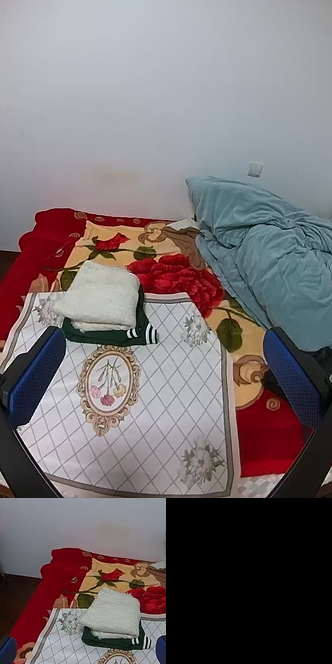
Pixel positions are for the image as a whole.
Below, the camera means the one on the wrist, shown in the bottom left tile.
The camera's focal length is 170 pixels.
> In terms of distance to the camera, which is greater: the folded white knit garment @ column 112, row 616 or the red floral blanket @ column 108, row 579?
1) the folded white knit garment 2) the red floral blanket
2)
> The folded white knit garment @ column 112, row 616 — how wide is it in reality?
1) 0.292m 2) 0.173m
1)
